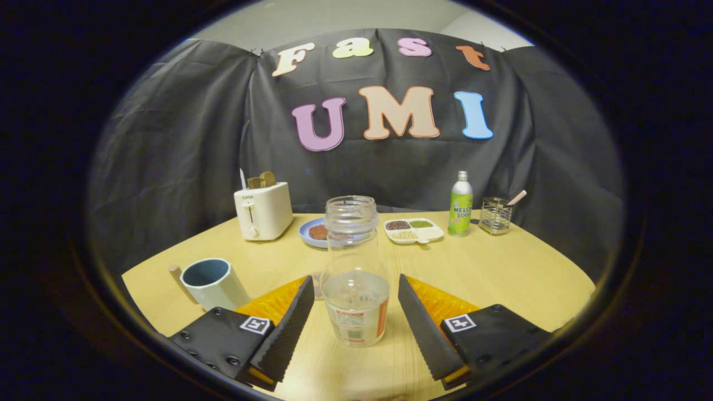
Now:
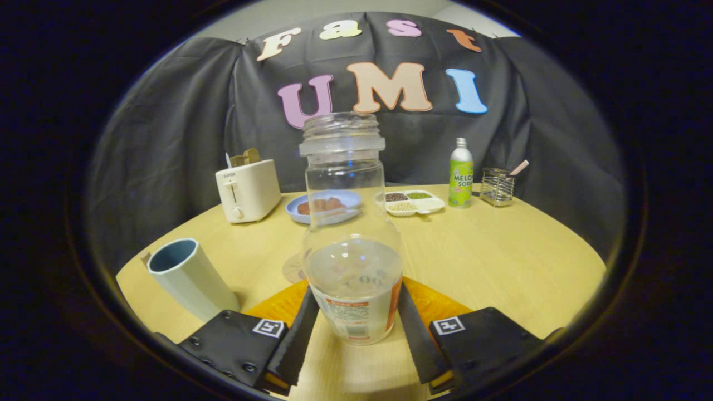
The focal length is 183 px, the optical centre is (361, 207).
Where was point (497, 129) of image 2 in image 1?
[501, 154]
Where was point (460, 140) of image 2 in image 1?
[461, 173]
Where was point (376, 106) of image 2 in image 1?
[386, 132]
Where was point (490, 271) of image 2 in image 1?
[473, 297]
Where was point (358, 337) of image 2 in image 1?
[355, 340]
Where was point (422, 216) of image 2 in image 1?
[421, 245]
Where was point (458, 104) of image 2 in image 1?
[464, 130]
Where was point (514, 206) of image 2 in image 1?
[510, 234]
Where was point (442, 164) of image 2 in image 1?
[445, 191]
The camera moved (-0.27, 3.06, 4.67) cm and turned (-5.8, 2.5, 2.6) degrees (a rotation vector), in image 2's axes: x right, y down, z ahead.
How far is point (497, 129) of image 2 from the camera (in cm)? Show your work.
Match in image 1: (501, 154)
Lens distortion: too large to triangulate
Depth by eye ≈ 58.0 cm
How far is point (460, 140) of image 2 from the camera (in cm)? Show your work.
Match in image 1: (461, 173)
Lens distortion: too large to triangulate
Depth by eye ≈ 36.7 cm
